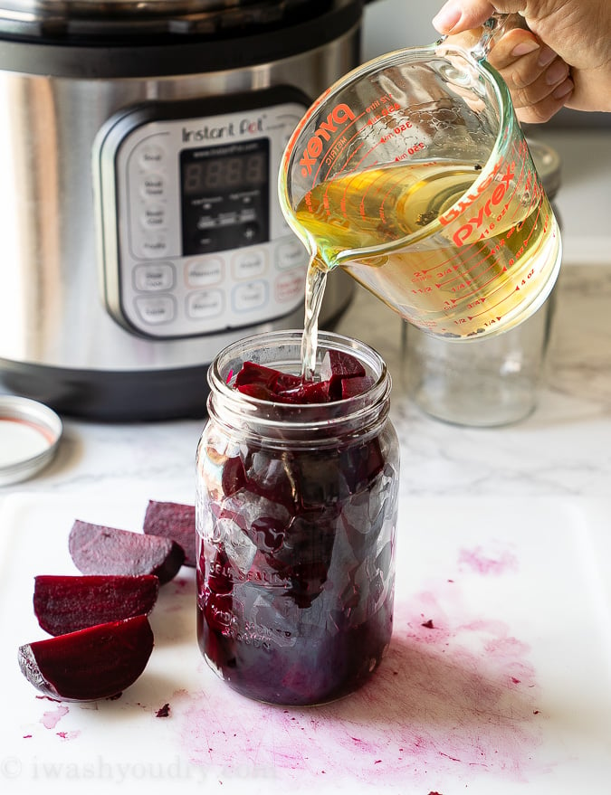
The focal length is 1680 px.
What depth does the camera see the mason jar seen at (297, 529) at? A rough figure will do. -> Its depth is about 29 inches.
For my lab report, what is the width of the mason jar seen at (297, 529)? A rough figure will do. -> My estimate is 4 inches.
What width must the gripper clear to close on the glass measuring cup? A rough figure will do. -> Roughly 4 inches.
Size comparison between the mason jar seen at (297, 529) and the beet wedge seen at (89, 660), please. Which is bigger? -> That's the mason jar.
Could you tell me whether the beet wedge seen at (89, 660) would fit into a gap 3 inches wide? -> yes
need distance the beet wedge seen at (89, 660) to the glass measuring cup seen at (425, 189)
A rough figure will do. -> It comes to 11 inches.
